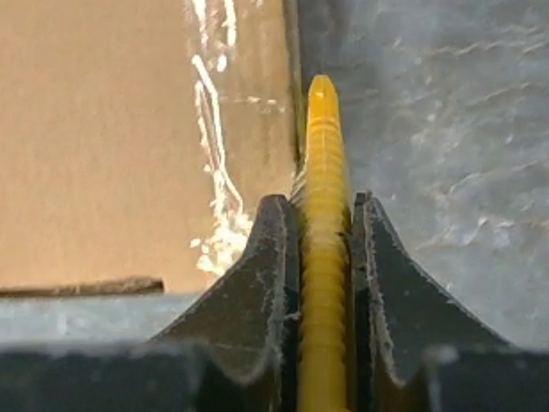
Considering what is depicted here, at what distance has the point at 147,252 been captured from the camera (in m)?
0.22

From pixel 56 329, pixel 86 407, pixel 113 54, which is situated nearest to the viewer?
pixel 86 407

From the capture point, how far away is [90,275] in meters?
0.22

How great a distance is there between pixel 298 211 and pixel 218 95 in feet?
0.27

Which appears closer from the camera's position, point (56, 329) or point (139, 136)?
point (139, 136)

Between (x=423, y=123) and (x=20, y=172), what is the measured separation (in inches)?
4.81

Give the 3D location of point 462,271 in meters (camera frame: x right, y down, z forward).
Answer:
(0.062, 0.021, 0.228)

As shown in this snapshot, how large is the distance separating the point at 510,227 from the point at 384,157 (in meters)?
0.05

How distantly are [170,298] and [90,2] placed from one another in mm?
95

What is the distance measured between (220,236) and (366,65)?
2.68 inches

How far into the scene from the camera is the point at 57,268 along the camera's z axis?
22.3 cm

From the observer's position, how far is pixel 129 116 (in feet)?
0.68

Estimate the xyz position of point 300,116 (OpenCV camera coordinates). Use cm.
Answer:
(0.8, -2.7, 20.7)

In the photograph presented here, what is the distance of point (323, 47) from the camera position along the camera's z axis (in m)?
0.21

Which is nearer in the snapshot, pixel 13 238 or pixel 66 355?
pixel 66 355

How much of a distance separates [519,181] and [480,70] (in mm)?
38

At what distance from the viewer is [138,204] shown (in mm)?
214

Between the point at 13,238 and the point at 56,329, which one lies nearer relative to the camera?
the point at 13,238

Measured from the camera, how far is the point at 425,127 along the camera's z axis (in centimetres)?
21.2

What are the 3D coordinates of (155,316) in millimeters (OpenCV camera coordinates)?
(-38, 36, 240)

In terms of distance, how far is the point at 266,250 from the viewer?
11.0 cm

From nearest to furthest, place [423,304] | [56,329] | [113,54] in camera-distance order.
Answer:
1. [423,304]
2. [113,54]
3. [56,329]

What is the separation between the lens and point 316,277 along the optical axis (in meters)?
0.11
